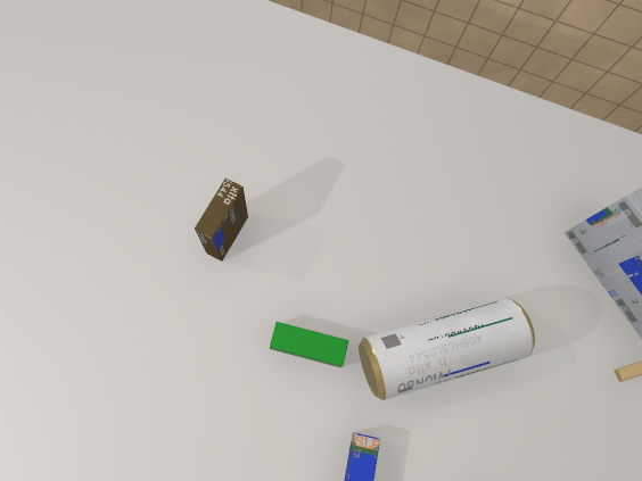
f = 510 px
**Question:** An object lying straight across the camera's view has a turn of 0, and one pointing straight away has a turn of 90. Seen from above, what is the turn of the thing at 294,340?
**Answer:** Approximately 13°.

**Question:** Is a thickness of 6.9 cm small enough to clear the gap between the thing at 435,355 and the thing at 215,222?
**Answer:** Yes.

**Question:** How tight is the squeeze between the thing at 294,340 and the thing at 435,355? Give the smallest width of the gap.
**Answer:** Approximately 0.9 cm.

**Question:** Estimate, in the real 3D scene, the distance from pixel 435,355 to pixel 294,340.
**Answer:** Approximately 11.5 cm.

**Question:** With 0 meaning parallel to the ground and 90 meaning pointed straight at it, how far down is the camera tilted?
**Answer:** Approximately 72°.

